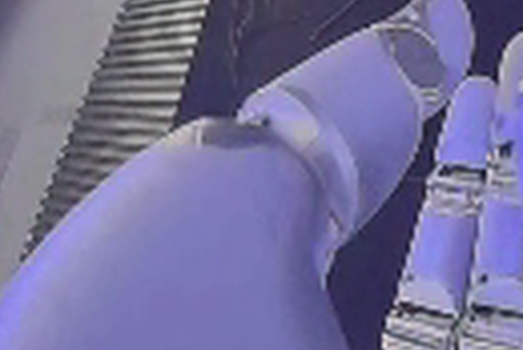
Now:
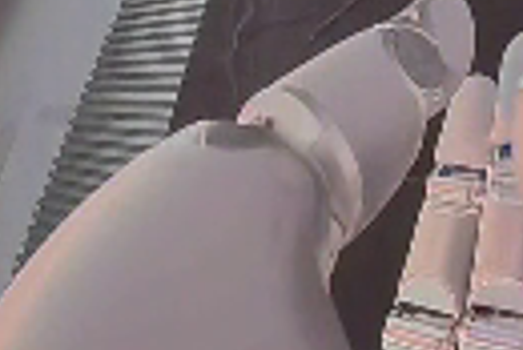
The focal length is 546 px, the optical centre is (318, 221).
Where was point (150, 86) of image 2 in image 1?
[153, 87]
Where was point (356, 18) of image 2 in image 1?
[356, 17]
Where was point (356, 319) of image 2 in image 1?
[354, 319]
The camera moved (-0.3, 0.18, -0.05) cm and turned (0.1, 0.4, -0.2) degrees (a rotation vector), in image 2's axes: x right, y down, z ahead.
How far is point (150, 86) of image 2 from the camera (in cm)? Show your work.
In image 1: (153, 87)
Lens distortion: too large to triangulate
Depth by eye: about 111.3 cm
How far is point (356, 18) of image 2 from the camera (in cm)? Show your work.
In image 1: (356, 17)
Lens distortion: too large to triangulate
Depth by eye: about 93.9 cm
